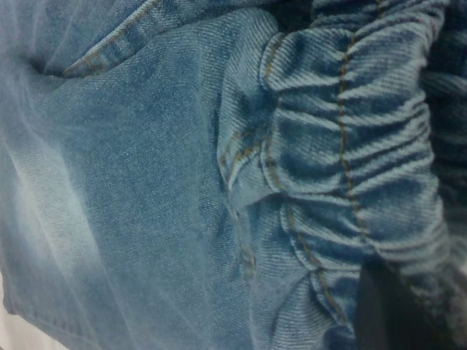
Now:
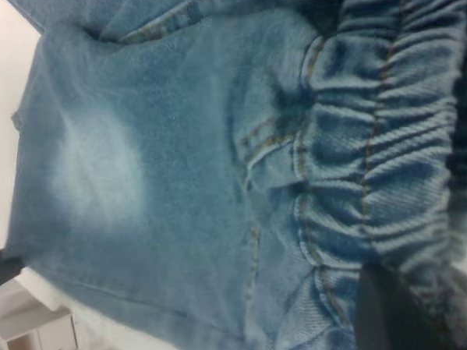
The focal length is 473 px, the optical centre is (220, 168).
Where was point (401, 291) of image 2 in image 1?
on the gripper
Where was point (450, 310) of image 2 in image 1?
on the gripper
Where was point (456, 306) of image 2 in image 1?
on the gripper
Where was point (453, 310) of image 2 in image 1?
on the gripper
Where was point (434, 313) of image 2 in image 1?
on the gripper
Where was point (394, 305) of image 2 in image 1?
on the gripper
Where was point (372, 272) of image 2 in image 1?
on the gripper
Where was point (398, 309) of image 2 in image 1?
on the gripper
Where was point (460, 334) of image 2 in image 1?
on the gripper
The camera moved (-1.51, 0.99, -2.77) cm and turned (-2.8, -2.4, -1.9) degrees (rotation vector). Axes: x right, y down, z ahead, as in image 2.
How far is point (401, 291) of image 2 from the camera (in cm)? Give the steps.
In image 1: it moves with the camera, so can't triangulate
Depth ≈ 10.7 cm
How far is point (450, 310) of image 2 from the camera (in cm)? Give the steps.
In image 1: it moves with the camera, so can't triangulate
Depth ≈ 11.3 cm
